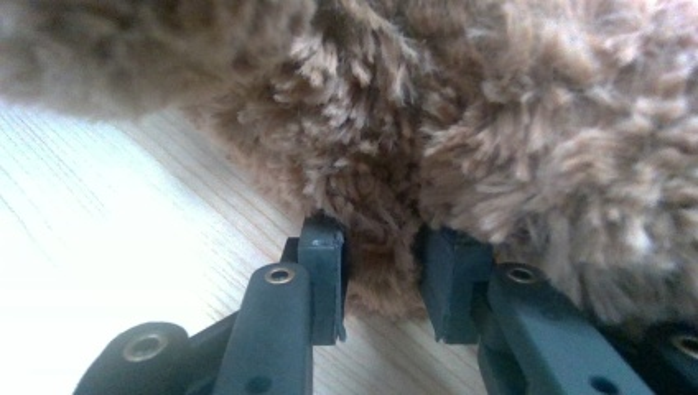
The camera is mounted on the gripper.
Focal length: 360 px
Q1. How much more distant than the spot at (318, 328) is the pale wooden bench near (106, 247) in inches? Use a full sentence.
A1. Depth-wise, the pale wooden bench near (106, 247) exceeds the spot at (318, 328) by 1.8 inches.

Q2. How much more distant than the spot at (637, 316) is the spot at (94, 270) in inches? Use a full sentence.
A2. Depth-wise, the spot at (94, 270) exceeds the spot at (637, 316) by 2.2 inches.

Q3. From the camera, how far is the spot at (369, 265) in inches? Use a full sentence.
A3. The estimated depth of the spot at (369, 265) from the camera is 3.5 inches.

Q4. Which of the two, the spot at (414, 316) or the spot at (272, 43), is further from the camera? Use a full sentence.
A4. Given the spot at (414, 316) and the spot at (272, 43), the farther one from the lens is the spot at (414, 316).

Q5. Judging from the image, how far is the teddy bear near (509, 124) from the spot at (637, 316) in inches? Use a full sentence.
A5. The direct distance between the teddy bear near (509, 124) and the spot at (637, 316) works out to 1.6 inches.

